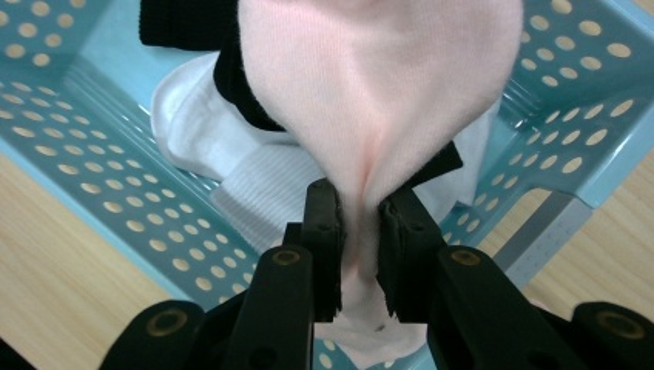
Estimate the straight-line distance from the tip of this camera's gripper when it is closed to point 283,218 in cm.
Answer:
11.7

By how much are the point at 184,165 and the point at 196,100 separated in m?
0.043

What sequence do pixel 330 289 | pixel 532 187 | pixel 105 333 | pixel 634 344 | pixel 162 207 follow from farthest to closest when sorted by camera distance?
pixel 105 333 > pixel 162 207 > pixel 532 187 > pixel 330 289 > pixel 634 344

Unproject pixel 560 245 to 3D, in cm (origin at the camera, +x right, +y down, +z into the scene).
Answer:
(9.5, 2.5, 13.5)

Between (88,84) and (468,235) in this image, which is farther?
(88,84)

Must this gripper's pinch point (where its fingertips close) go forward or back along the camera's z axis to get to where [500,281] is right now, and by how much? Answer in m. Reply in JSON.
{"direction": "back", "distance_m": 0.049}

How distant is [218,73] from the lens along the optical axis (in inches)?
7.89

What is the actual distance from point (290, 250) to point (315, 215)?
0.015 meters

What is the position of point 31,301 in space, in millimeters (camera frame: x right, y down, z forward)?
(-229, 91, 258)

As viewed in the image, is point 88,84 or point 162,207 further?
point 88,84

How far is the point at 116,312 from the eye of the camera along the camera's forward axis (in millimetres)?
251

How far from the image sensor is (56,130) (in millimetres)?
188

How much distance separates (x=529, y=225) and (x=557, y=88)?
0.305ft

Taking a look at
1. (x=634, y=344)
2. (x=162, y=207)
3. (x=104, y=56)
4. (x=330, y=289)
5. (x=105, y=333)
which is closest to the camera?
(x=634, y=344)

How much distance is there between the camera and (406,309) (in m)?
0.080

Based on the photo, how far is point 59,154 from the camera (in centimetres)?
17.3

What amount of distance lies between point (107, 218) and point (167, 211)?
0.041 metres

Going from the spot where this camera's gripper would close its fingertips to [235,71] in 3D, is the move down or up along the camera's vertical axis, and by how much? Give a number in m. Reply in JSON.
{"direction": "up", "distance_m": 0.071}

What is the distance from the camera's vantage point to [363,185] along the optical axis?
97mm

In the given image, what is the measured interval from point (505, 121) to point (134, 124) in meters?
0.248

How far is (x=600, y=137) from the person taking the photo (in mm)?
141

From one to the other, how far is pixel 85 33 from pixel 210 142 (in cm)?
11.5

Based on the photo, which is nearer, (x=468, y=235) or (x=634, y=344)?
(x=634, y=344)

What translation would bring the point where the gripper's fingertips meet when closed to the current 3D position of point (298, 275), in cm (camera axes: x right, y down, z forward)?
(-1.4, 1.1, -4.7)

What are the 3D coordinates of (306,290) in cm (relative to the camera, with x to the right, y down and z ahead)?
(-0.4, 1.9, 6.1)

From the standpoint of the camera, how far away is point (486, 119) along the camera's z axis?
7.47 inches

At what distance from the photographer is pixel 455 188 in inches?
7.58
